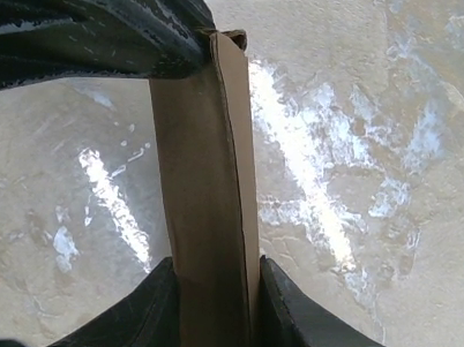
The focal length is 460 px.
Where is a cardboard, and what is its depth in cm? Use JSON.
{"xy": [201, 110], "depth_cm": 10.9}
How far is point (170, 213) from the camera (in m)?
0.121
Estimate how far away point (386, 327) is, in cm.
22.3
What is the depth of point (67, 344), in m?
0.079
